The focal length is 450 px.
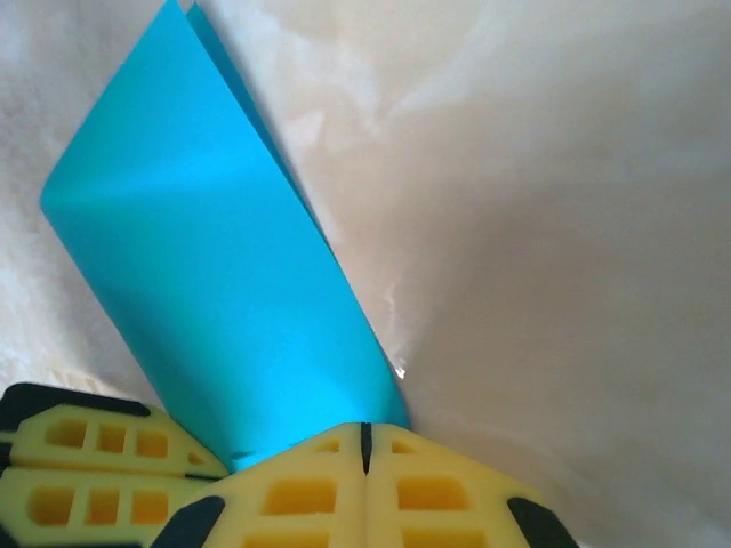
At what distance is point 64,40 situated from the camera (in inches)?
5.06

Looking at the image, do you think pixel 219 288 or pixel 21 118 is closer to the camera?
pixel 219 288

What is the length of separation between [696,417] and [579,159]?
41mm

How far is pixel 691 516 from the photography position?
0.068 meters

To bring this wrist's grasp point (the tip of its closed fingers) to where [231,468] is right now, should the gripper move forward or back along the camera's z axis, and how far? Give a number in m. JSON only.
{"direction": "forward", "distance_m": 0.050}

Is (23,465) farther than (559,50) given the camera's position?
Yes

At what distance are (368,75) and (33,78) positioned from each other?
13.1cm

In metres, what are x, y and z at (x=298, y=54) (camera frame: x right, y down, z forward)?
(-0.013, -0.043, 0.085)

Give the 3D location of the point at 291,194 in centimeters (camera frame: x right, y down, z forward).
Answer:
(-1.5, -1.7, 9.3)

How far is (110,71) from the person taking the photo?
4.73 inches

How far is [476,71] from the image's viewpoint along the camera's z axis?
0.068m

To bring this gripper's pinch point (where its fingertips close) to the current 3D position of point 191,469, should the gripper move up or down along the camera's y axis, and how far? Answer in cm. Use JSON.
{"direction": "down", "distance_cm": 2.4}

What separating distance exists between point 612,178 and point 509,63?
0.022 m

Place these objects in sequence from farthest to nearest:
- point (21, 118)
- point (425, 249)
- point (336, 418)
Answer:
1. point (21, 118)
2. point (336, 418)
3. point (425, 249)

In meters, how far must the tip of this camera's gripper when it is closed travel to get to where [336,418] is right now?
0.016

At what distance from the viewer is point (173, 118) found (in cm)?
10.2

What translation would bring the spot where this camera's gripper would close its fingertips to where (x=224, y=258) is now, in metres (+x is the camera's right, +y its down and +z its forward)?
(-0.035, -0.040, 0.015)

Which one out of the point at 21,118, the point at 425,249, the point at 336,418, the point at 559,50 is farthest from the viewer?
the point at 21,118

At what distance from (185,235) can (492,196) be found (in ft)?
0.252

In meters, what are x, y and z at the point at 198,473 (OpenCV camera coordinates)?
(-0.052, 0.060, 0.138)

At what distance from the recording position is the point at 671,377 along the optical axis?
0.212ft

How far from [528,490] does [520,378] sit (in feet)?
0.062

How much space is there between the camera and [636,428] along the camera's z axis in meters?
0.069

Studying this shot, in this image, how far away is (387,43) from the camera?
7.4 cm

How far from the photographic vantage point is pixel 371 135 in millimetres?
81

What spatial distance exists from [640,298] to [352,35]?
63 millimetres
